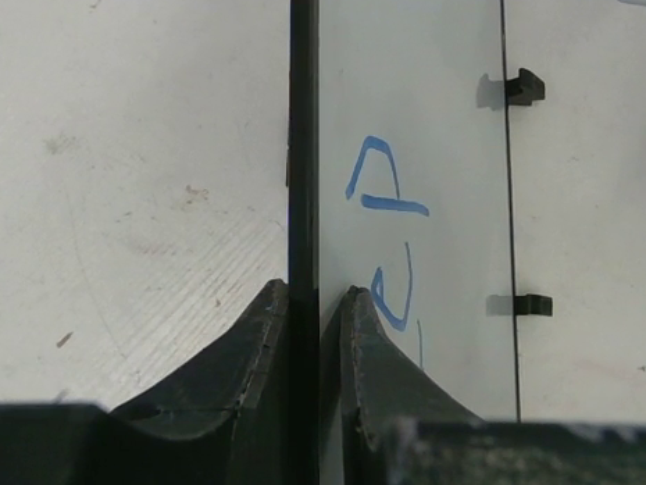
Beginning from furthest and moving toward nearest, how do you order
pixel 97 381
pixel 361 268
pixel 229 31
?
pixel 229 31, pixel 97 381, pixel 361 268

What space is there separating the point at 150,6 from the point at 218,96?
3.19 inches

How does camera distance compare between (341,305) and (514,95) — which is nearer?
(341,305)

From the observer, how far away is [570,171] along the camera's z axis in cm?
42.7

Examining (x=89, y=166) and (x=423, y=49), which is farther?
(x=89, y=166)

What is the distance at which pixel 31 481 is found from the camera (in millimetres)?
33

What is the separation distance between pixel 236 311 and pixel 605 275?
25.9 centimetres

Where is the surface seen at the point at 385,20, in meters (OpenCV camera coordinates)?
(0.019, -0.069, 0.185)

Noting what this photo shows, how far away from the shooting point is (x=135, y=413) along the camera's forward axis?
0.237 feet

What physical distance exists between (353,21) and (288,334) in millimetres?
87

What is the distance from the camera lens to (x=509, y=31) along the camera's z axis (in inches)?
17.15

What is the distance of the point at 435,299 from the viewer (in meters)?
0.23

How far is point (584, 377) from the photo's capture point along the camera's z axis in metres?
0.41

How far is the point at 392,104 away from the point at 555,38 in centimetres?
31.1

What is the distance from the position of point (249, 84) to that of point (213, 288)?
0.470 ft

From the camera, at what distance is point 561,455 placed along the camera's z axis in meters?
0.03

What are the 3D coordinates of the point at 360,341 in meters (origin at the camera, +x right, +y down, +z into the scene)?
(0.006, 0.017, 0.103)

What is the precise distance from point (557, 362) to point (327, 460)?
12.83 inches

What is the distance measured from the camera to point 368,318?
0.382 ft

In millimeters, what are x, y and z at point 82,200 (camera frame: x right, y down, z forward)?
(-159, -28, 402)

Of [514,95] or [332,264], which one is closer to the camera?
[332,264]

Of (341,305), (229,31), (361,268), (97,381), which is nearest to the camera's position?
(341,305)

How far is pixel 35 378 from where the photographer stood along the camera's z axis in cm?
38.8
